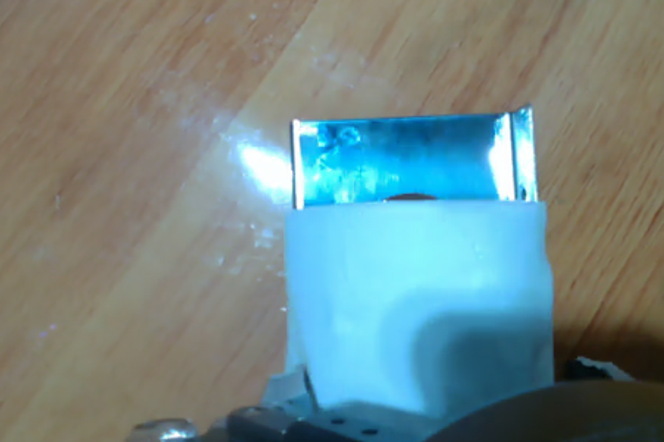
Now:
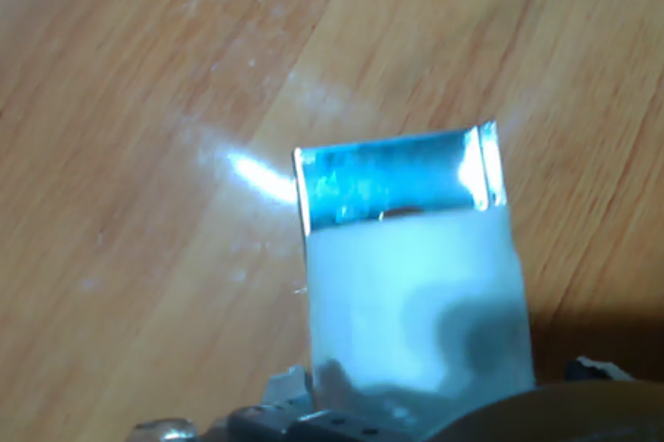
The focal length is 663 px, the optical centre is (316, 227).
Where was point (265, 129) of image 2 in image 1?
[261, 94]
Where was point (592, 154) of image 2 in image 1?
[639, 158]
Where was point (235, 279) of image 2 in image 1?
[210, 264]
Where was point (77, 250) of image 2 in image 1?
[30, 213]
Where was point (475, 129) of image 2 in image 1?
[507, 116]
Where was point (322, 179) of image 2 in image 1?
[322, 155]
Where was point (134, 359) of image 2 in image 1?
[83, 346]
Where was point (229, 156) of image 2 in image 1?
[217, 121]
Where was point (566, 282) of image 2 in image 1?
[596, 304]
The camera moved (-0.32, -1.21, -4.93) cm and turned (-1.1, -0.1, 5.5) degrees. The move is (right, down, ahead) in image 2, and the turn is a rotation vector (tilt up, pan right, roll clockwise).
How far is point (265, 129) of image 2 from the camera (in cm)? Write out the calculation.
Match in image 1: (261, 94)
Lens distortion: small
With the camera's turn undone = (261, 94) rotated by (1.1, 0.1, -5.5) degrees = (249, 87)
Shift in y = 87 - 129 = -42 px
Pixels from centre = 87 - 227 = -140 px
Depth = (focal length × move down - pixels from centre × move ahead) / shift = (663 × (-1.21) - (-140) × (-4.93)) / (-42) = (-802.23 - 690.2) / (-42) = -1492.43 / (-42) = 35.5 cm
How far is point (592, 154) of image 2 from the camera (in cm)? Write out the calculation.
Match in image 1: (639, 158)
Lens distortion: small
With the camera's turn undone = (639, 158) rotated by (1.1, 0.1, -5.5) degrees = (633, 114)
Shift in x = 633 - 592 = 41 px
Pixels from centre = 633 - 316 = 317 px
Depth = (focal length × move right - pixels from centre × move ahead) / shift = (663 × (-0.32) - 317 × (-4.93)) / 41 = (-212.16 - (-1562.81)) / 41 = 1350.65 / 41 = 32.9 cm
